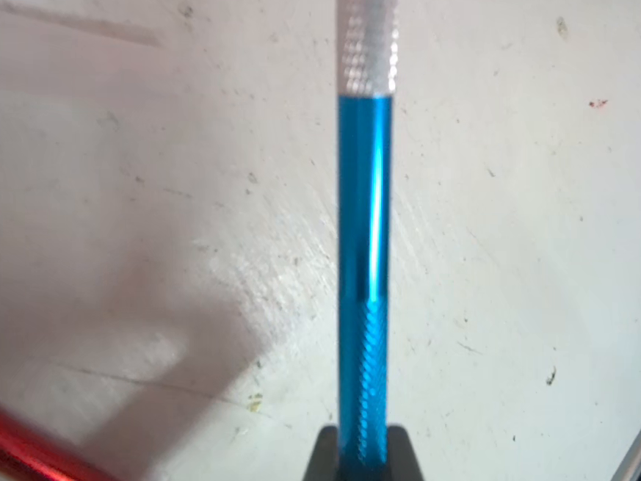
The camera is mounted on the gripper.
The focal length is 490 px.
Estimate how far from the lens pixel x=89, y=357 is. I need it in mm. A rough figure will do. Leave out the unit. 102
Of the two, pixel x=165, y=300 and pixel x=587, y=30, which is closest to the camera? pixel x=165, y=300
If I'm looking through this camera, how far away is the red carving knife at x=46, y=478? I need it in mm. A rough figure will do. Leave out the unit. 100
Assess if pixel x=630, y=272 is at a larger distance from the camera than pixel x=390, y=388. yes
